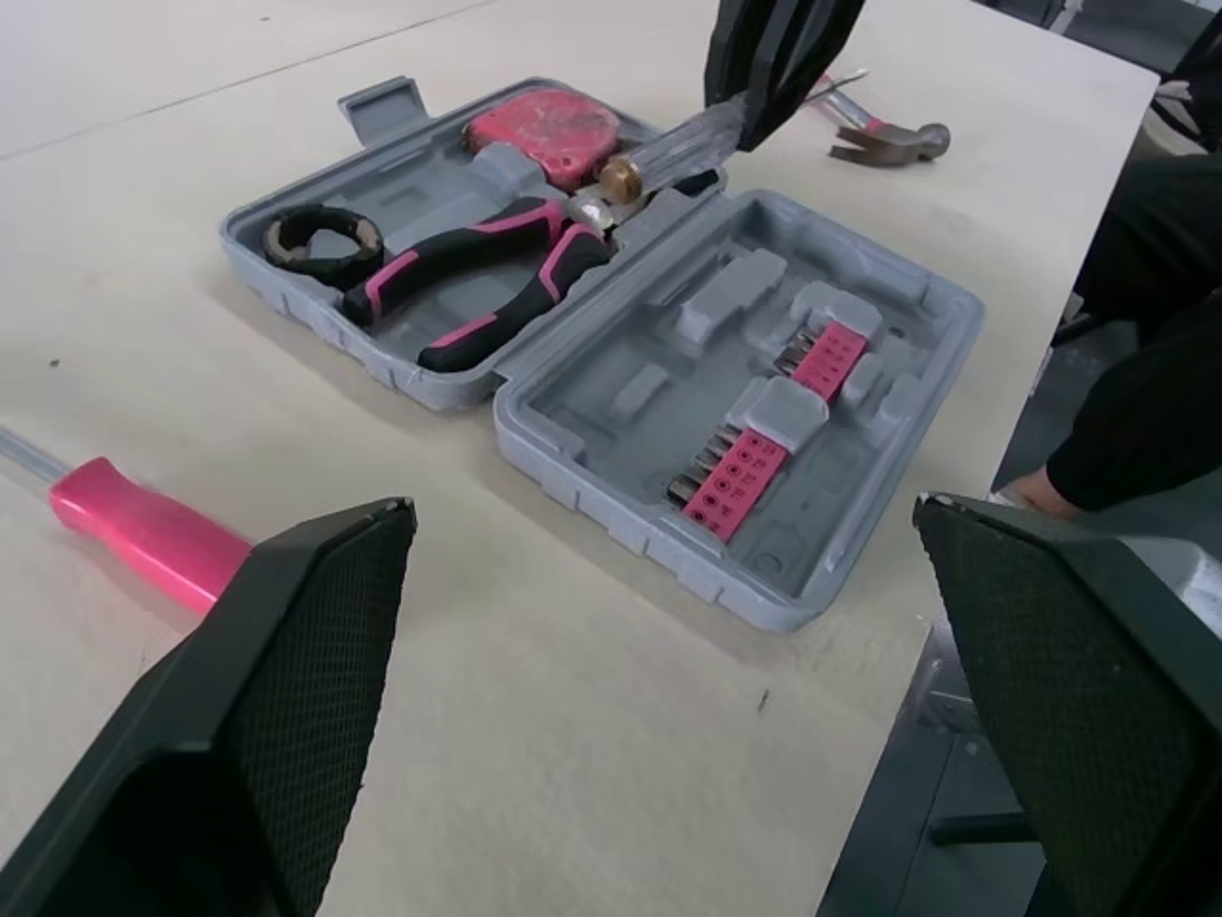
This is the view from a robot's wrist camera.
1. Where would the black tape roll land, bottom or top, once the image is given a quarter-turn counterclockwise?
Bottom
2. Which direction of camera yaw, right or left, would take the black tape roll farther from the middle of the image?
Right
